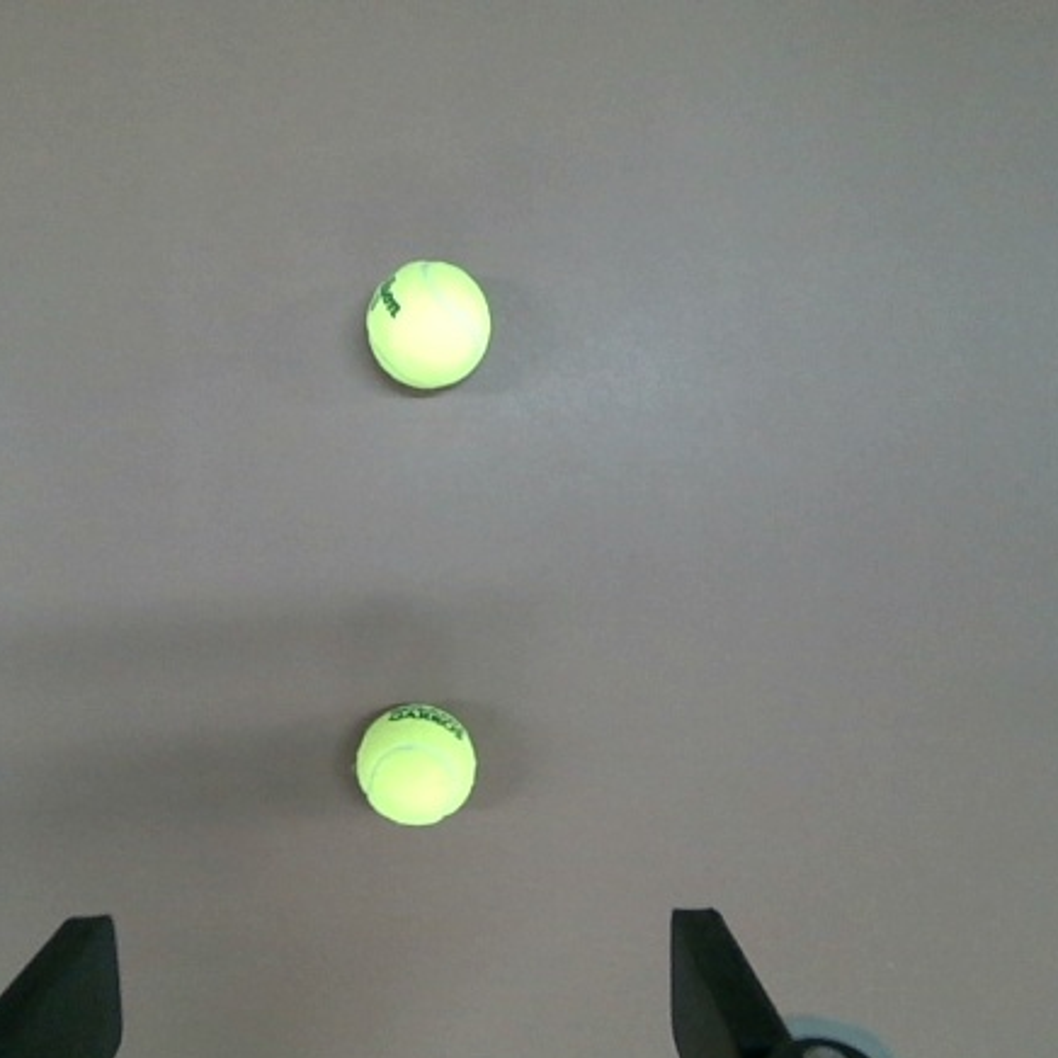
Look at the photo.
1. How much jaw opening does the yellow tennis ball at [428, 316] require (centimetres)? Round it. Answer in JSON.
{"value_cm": 7}
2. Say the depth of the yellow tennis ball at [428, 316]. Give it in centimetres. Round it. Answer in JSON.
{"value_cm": 49}
